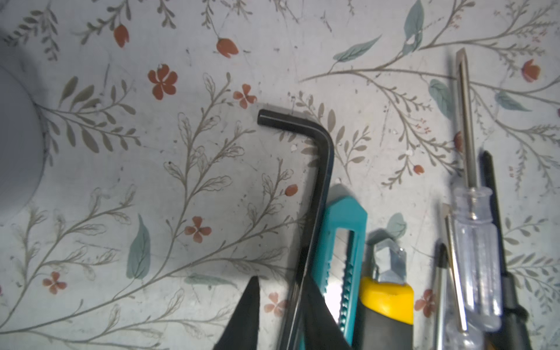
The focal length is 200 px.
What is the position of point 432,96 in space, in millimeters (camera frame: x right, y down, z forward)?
(88, -42, 113)

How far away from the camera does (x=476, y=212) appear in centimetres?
10.6

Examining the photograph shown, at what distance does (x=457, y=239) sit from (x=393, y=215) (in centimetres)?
3.4

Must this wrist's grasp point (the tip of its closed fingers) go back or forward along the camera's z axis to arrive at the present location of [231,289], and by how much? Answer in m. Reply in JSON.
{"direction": "forward", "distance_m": 0.022}

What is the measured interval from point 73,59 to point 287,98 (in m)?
0.118

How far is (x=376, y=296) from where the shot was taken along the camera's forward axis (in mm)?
107

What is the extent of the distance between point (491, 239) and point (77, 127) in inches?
9.19

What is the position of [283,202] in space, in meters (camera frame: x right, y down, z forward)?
(0.002, 0.015, 0.114)

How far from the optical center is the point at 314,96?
0.111m

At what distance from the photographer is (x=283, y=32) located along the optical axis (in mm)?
109

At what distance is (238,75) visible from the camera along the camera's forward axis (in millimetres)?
109

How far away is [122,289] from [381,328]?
0.487ft

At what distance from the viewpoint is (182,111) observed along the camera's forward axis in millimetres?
110

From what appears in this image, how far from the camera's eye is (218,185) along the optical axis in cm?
11.3

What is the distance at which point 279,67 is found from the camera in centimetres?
11.0

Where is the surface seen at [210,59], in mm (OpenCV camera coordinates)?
(-39, -60, 109)

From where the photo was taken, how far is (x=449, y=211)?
0.361ft

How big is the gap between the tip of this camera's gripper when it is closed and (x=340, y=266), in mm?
43

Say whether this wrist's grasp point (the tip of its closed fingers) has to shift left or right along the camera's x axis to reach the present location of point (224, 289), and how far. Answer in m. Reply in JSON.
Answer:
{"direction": "left", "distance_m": 0.032}

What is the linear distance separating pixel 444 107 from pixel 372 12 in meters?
0.065

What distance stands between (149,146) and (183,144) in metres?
0.019

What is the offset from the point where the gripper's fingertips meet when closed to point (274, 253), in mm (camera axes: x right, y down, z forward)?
(-2, -8, 22)
